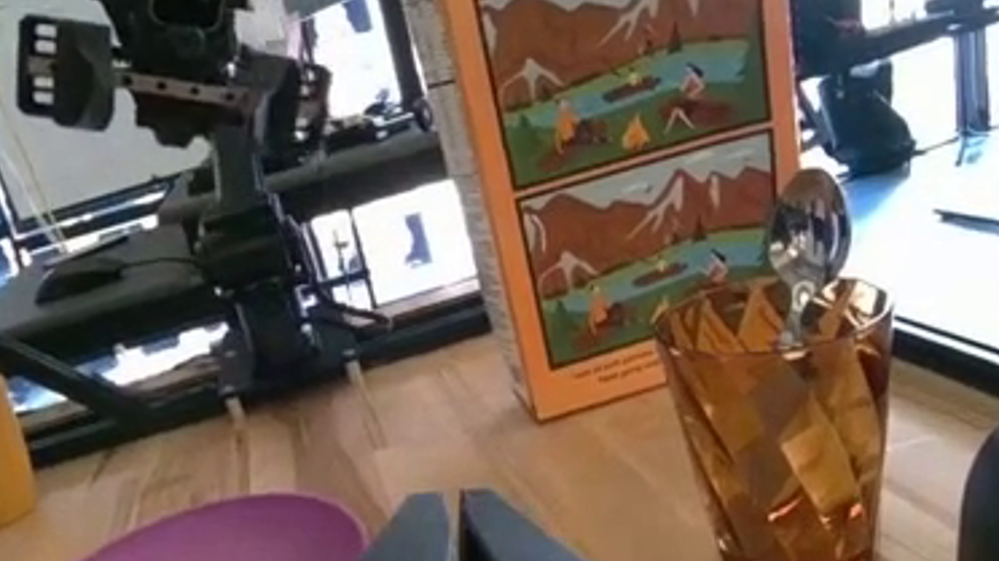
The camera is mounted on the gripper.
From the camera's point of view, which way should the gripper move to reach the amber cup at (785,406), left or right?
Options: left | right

right

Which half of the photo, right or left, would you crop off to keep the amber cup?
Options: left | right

left

